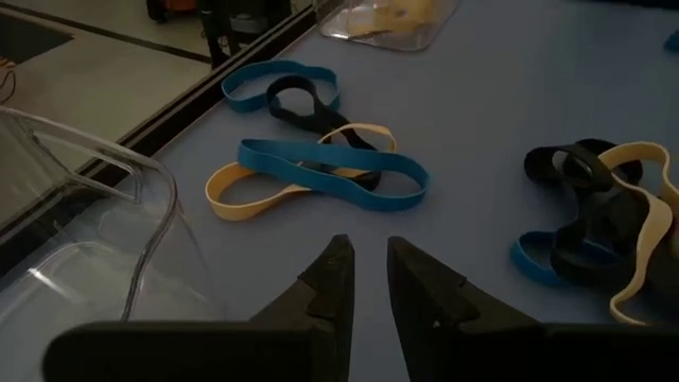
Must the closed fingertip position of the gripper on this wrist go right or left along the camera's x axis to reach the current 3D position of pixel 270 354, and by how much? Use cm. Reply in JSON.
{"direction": "left", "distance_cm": 1.8}

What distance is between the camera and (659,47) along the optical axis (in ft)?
1.26

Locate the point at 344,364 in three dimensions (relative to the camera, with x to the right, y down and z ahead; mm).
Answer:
(0, 36, 72)

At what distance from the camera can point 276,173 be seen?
0.26 m

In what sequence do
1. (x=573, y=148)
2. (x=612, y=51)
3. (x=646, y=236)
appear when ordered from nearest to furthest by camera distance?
(x=646, y=236), (x=573, y=148), (x=612, y=51)

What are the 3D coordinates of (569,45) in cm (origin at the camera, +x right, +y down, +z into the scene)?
(26.5, -17.4, 39.7)

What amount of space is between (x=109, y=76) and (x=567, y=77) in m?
2.45

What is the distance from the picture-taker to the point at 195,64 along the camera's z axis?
2.11m

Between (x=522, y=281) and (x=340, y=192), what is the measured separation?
0.441ft

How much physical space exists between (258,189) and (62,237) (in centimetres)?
14.5

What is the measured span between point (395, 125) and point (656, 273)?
20.9 centimetres

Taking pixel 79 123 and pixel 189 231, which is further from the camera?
pixel 79 123

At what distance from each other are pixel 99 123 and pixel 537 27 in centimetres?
201.2

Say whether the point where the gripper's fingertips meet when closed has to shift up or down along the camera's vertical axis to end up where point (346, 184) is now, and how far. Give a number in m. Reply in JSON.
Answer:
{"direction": "up", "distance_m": 0.026}

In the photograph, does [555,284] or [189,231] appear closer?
[555,284]

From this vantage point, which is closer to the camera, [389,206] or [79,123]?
[389,206]

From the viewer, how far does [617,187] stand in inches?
8.75

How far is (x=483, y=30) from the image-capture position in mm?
429

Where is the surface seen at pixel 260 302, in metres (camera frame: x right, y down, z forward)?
(-0.050, 0.067, 0.211)

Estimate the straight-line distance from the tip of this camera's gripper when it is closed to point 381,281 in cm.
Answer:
11.3

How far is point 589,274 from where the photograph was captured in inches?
7.61

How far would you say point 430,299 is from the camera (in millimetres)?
69

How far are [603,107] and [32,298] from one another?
1.567 ft

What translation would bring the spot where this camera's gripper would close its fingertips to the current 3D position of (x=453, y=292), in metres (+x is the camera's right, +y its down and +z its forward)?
(0.012, 0.001, -0.041)

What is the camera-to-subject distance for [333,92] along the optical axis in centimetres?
35.3

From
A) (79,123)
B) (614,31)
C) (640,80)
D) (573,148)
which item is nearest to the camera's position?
(573,148)

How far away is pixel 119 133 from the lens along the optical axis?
1.70 m
